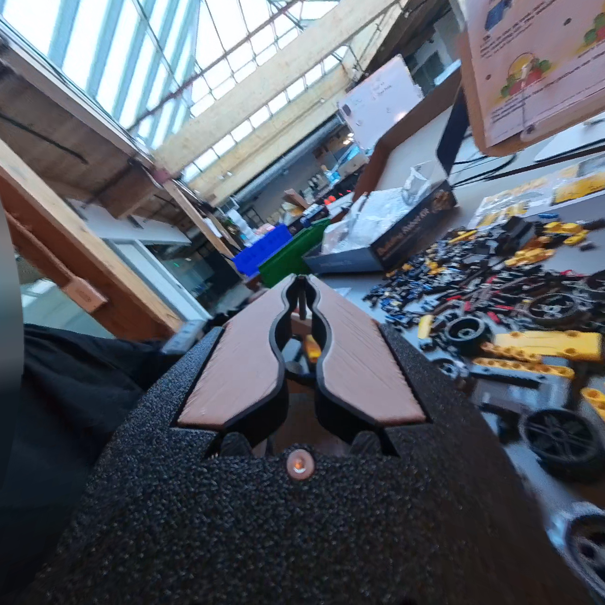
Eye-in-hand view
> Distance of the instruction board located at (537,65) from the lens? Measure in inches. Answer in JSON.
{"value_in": 13.9}
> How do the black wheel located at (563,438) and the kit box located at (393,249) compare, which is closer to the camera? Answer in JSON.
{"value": "black wheel"}
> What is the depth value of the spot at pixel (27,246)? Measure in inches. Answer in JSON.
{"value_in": 35.1}
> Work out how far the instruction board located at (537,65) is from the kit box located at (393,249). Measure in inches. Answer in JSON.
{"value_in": 11.9}
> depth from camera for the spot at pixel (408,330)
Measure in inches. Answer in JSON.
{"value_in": 11.9}
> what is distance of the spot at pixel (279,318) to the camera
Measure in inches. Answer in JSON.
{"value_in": 3.9}
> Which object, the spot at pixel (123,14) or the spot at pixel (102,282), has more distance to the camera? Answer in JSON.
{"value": "spot at pixel (123,14)"}
